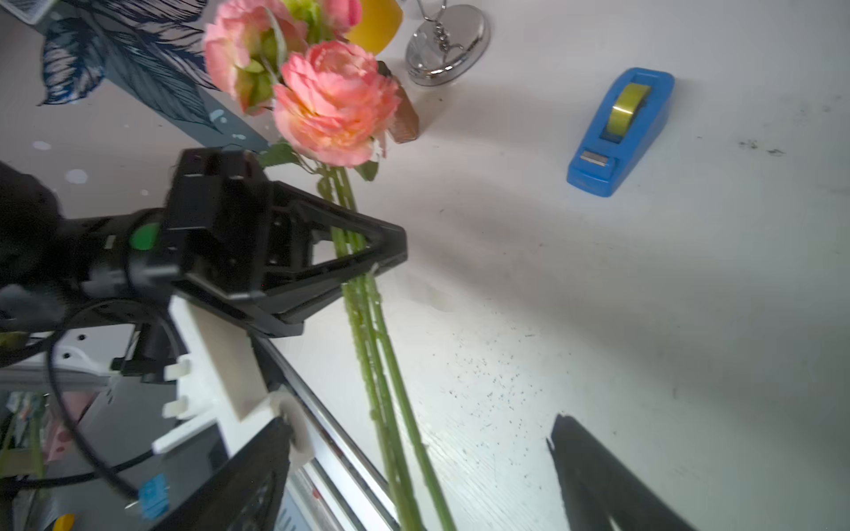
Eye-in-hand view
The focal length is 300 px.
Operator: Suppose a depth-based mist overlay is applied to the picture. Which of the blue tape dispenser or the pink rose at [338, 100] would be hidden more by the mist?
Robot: the blue tape dispenser
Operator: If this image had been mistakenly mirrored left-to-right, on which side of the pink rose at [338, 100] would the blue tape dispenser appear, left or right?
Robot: left
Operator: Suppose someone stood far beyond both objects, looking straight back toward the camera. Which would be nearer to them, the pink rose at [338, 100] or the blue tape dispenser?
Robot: the blue tape dispenser
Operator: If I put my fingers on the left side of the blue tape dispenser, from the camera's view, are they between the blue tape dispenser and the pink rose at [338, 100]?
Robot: yes
